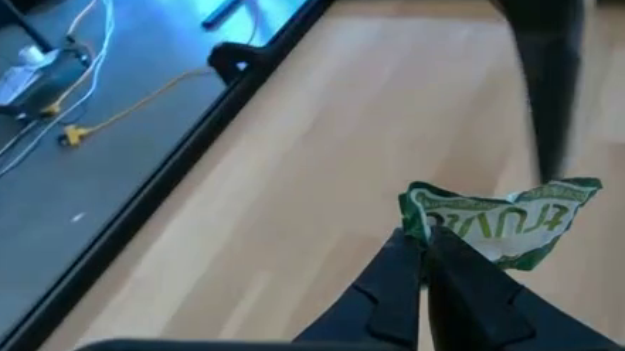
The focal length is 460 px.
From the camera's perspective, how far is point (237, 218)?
1.303 feet

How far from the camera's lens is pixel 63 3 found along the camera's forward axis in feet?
12.996

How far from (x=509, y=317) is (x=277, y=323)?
271 millimetres

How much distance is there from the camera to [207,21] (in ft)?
9.068

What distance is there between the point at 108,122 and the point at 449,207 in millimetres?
2558

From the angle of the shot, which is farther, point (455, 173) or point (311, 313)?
point (455, 173)

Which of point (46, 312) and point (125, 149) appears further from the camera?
point (125, 149)

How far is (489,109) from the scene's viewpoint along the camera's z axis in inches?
14.47

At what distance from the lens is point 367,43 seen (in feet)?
1.640

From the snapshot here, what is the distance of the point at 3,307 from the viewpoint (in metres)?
1.780

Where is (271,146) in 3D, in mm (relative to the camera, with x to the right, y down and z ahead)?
(-38, -28, 444)

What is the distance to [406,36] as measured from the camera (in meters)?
0.480

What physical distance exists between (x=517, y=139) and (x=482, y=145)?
0.027 meters

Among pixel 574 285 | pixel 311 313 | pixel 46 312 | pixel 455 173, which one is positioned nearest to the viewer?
pixel 574 285

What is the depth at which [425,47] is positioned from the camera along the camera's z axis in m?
0.456

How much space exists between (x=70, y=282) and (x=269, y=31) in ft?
7.259

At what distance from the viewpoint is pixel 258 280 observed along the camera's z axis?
1.133ft

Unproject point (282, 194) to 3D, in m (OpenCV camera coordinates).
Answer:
(-0.024, 0.016, 0.395)

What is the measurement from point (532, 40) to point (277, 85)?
1.297 feet

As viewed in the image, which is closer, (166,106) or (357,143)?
(357,143)

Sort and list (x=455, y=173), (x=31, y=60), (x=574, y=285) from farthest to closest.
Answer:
(x=31, y=60)
(x=455, y=173)
(x=574, y=285)

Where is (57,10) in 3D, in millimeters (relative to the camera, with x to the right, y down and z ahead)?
(-2042, -1336, 3899)

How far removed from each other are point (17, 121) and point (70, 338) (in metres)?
2.865
